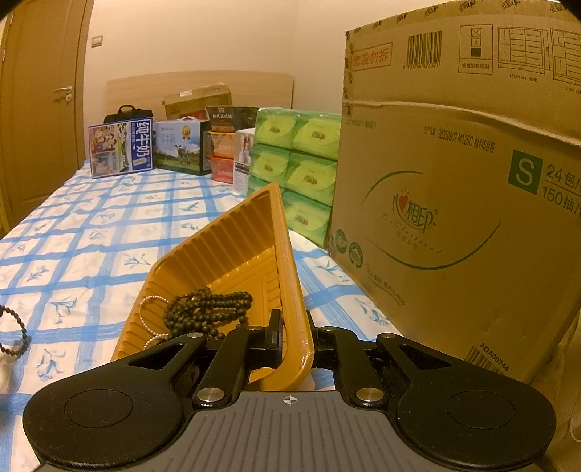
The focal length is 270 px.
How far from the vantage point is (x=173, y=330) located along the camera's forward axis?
0.256 m

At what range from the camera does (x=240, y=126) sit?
2.533 feet

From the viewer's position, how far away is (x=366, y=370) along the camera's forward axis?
6.7cm

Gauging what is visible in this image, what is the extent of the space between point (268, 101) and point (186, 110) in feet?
2.038

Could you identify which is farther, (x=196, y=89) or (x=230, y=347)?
(x=196, y=89)

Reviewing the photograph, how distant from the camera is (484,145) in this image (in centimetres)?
17.4

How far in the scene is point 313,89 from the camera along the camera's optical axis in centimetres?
155.7

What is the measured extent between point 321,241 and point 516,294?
14.83 inches

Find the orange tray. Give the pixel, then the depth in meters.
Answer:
(232, 254), 0.324 meters

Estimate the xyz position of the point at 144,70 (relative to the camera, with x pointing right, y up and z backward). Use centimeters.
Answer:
(-99.2, 122.1, -135.1)

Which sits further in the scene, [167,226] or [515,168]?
[167,226]

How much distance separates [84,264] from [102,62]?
70.91 inches

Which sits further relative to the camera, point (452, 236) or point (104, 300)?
point (104, 300)

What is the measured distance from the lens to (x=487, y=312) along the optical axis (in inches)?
7.79

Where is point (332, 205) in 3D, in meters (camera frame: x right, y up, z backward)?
(0.076, 0.080, -0.484)

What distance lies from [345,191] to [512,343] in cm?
32.9

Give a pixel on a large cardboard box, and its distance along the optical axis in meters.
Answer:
(453, 218), 0.226 meters

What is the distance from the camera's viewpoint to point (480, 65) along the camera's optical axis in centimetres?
15.0

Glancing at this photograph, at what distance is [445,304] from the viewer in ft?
0.818
